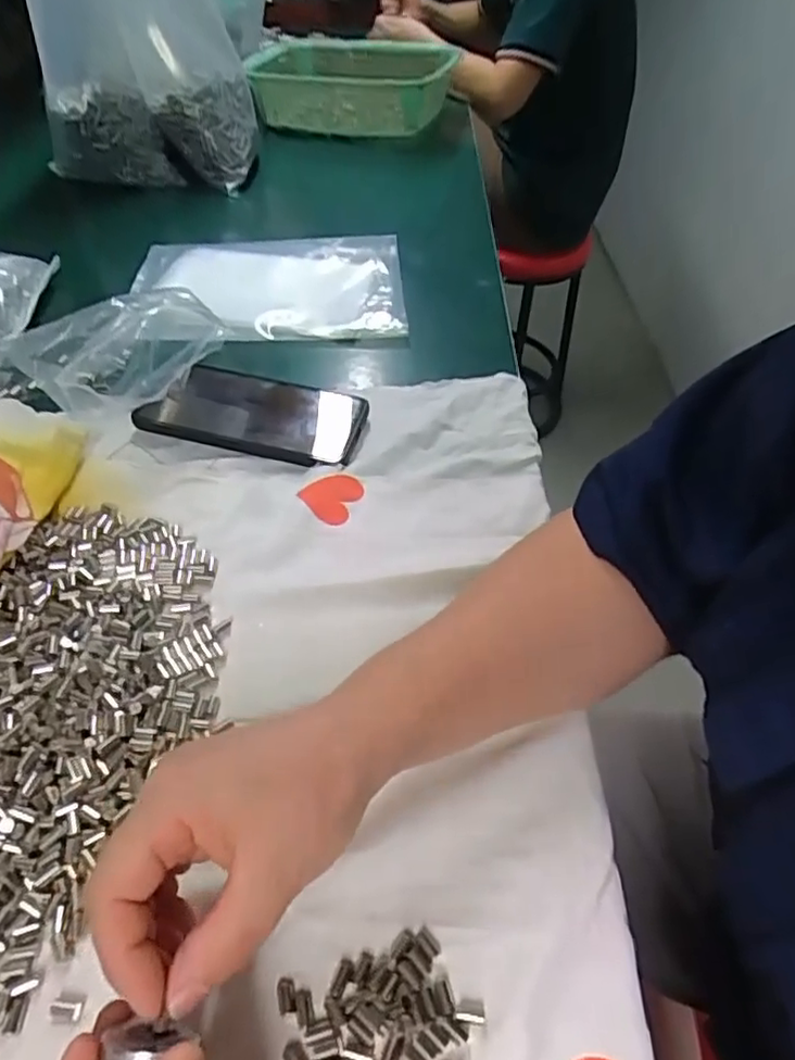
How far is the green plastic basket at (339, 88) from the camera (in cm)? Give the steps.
Edge pixels: (247, 79), (450, 88)
Physical span ≈ 28.8 cm
Span in the image = √((450 − 247)² + (88 − 79)²) = 203 px
Focal length ≈ 680 px
Distance = focal length × physical span ÷ span in the image = 680 × 28.8 ÷ 203 = 96.5 cm
